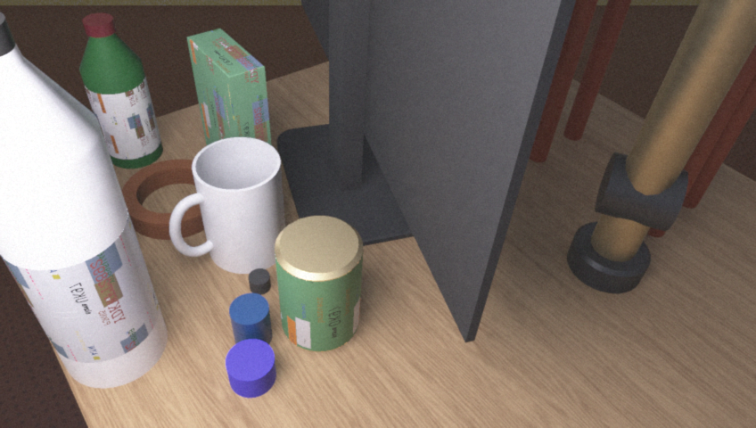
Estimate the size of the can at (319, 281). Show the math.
Real size ≈ 12.5 cm
Opposite edges: (319, 216), (319, 351)
Size in pixels = 351 − 216 = 135 px
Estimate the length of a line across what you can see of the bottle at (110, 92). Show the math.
Real size ≈ 6.4 cm
Opposite edges: (89, 100), (146, 81)
Size in pixels = √((146 − 89)² + (100 − 81)²) = 60 px
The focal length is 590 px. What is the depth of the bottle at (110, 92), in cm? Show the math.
Depth = focal length × real size / size in pixels = 590 × 6.4 / 60 = 62.9 cm
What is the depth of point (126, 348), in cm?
48.1
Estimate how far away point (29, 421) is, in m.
1.342
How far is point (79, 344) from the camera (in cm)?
45.9
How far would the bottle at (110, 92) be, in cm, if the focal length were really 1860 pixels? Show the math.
Depth = focal length × real size / size in pixels = 1860 × 6.4 / 60 = 198.4 cm
